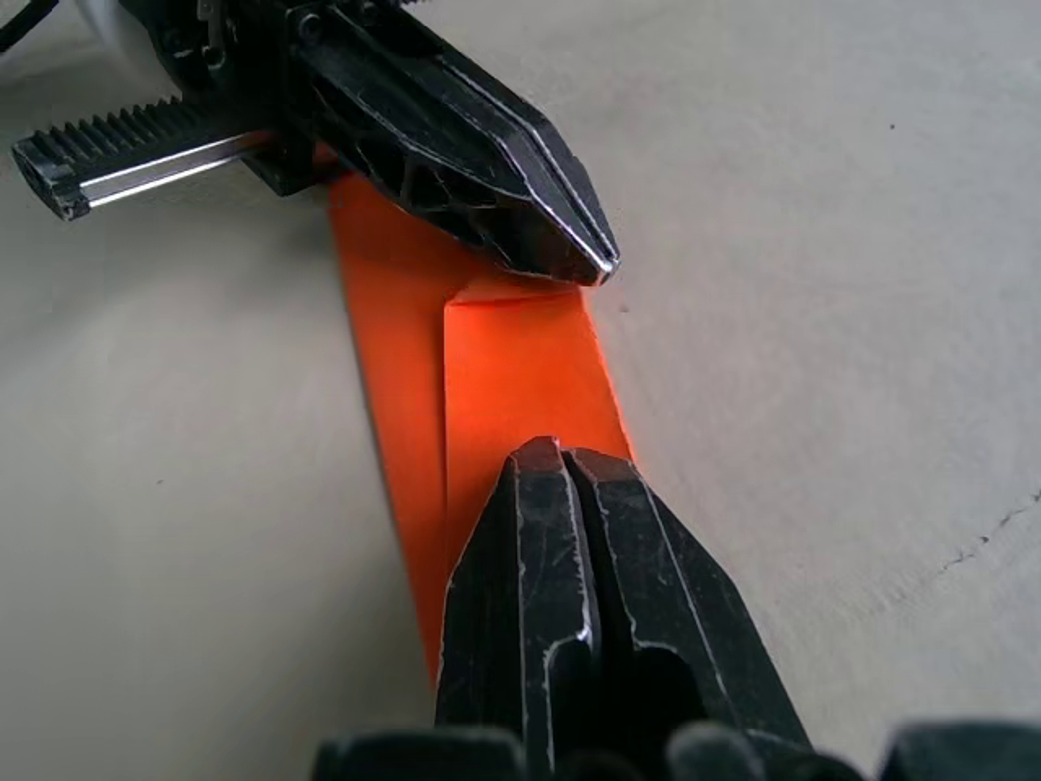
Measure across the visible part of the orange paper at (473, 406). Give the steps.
Actual span: about 4.3 cm
Edge pixels: (377, 429), (608, 376)
Span in the image = sqrt((608 - 377)^2 + (429 - 376)^2) = 237 px
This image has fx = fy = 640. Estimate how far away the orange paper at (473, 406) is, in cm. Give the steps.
Depth = focal length * actual span / span in the image = 640 * 4.3 / 237 = 11.6 cm
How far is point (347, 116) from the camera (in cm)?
11.6
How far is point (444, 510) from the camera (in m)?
0.10
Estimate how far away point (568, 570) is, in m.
0.07
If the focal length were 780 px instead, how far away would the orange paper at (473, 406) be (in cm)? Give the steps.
Depth = focal length * actual span / span in the image = 780 * 4.3 / 237 = 14.2 cm
